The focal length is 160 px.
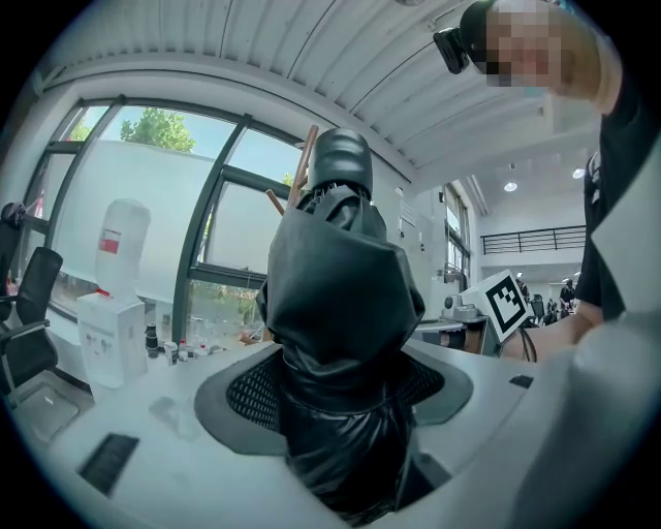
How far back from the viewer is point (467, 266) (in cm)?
462.0

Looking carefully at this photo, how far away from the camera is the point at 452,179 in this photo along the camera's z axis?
1.526 m

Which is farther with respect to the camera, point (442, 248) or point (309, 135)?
point (442, 248)

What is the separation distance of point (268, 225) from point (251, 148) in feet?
2.652

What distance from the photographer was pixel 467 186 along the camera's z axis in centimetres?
416.7

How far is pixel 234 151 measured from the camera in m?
1.121

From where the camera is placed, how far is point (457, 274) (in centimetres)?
246.5

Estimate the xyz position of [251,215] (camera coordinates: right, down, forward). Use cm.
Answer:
(-71.9, -42.5, 125.3)

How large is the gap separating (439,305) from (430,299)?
0.553 feet

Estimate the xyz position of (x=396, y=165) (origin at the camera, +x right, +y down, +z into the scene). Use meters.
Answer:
(0.799, -1.245, 1.717)

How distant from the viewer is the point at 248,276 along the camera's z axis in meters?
1.125

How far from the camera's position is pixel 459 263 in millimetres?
4048

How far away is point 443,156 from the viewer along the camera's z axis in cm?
150.5

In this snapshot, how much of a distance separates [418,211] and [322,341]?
4.600 ft

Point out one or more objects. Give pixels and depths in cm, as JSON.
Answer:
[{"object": "upright umbrella", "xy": [341, 341], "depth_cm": 7.1}]

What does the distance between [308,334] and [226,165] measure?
1.527 metres

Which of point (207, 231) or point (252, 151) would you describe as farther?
point (252, 151)

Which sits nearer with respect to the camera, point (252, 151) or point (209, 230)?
point (209, 230)
